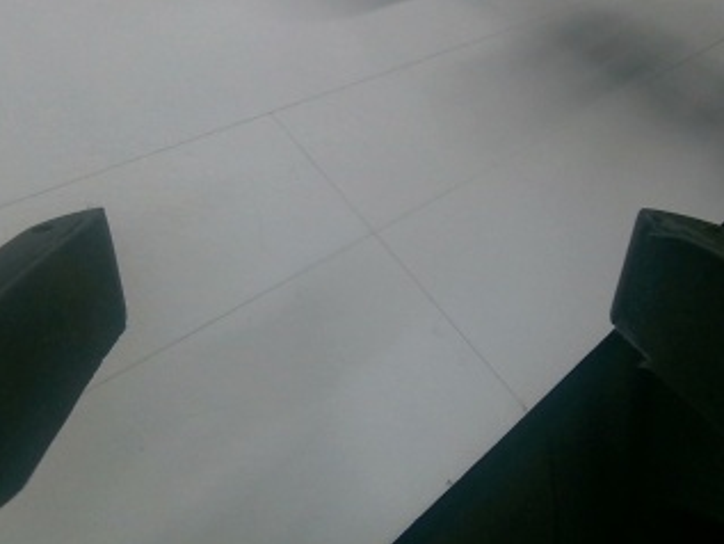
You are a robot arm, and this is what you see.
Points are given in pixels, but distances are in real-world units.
dist the spot at pixel 357,405 to the spot at pixel 485,197: 144 mm.
measured distance the spot at pixel 17,318 to the spot at pixel 21,184: 192 mm.
the spot at pixel 87,334 camera range: 75 mm.
